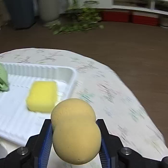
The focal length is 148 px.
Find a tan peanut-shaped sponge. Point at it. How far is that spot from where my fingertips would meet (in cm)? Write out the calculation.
Where the fingertips would meet: at (74, 127), depth: about 12.9 cm
Tan peanut-shaped sponge: at (75, 130), depth: about 9.2 cm
Ahead = object depth - fingertip depth = 9.2 - 12.9 = -3.7 cm
Right of the fingertips: about 0.0 cm
Down from the fingertips: about -0.8 cm
Distance = sqrt(ahead^2 + right^2 + down^2) = sqrt((-3.7)^2 + 0.0^2 + (-0.8)^2) = 3.8 cm
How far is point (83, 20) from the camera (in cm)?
158.3
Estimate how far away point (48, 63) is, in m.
0.402
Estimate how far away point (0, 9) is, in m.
1.965
